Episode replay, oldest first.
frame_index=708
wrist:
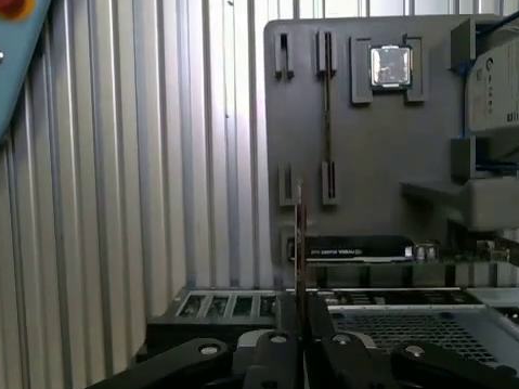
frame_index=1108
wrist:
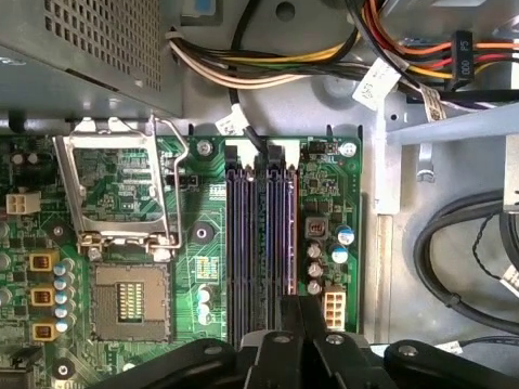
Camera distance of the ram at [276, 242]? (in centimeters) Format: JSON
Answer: {"estimate_cm": 21}
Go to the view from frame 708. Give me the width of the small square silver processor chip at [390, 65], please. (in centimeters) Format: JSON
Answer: {"estimate_cm": 3}
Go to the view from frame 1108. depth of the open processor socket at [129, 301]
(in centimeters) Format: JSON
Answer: {"estimate_cm": 22}
